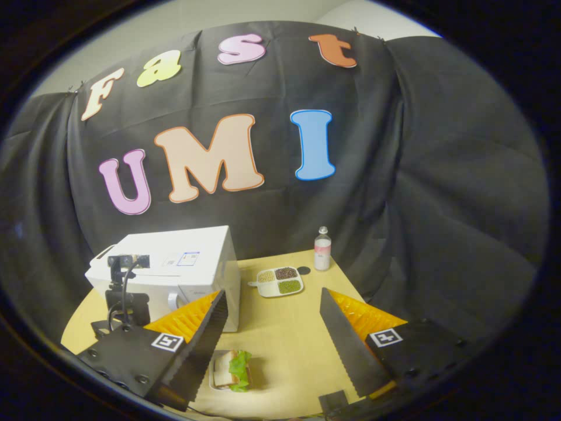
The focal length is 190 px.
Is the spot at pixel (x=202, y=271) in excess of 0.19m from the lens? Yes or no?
yes
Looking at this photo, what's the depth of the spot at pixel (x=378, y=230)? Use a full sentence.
In this image, the depth of the spot at pixel (x=378, y=230) is roughly 0.806m.
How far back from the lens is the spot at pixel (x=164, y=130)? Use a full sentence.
The distance from the camera to the spot at pixel (x=164, y=130) is 0.512m.
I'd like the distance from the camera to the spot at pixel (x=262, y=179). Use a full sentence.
Seen from the camera, the spot at pixel (x=262, y=179) lies at a depth of 0.644m.
